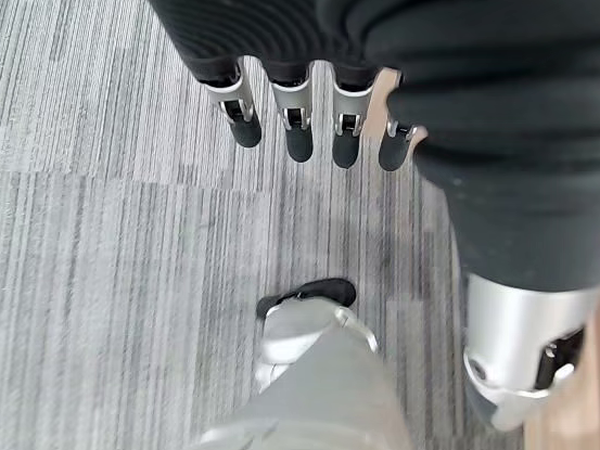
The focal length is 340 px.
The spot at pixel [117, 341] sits 57.8 cm from the camera.
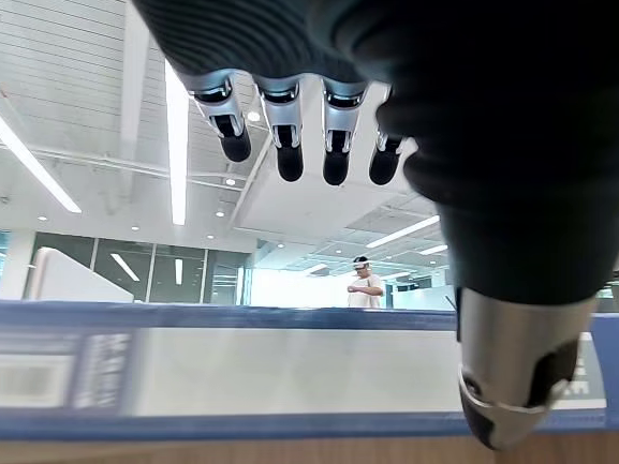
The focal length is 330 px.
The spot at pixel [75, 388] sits 8.9 cm from the camera.
